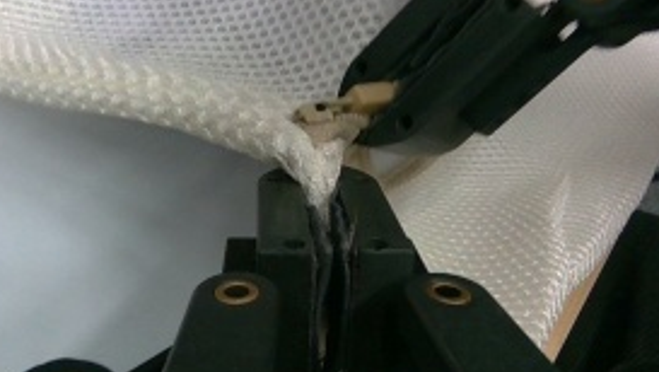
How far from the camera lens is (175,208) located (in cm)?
20.5

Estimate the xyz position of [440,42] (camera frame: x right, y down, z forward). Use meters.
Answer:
(0.021, -0.028, 0.106)

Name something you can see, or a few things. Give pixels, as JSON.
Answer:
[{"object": "mesh", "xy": [150, 13]}]

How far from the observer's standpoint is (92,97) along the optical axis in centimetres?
11.3

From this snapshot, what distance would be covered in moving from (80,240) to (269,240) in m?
0.138

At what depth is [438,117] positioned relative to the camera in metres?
0.108

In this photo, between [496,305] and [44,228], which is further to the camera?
[44,228]

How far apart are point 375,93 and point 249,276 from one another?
40mm

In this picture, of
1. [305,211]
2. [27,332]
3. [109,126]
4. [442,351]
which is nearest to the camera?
[442,351]

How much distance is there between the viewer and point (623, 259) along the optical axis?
275mm

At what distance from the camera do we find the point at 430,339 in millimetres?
65

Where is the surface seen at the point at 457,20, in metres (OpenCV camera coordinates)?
(0.024, -0.031, 0.104)

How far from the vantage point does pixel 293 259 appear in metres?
0.079

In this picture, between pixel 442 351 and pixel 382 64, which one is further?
pixel 382 64

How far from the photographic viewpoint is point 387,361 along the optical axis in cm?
8.0

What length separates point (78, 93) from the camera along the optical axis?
0.115 meters

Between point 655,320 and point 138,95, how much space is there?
0.843 ft
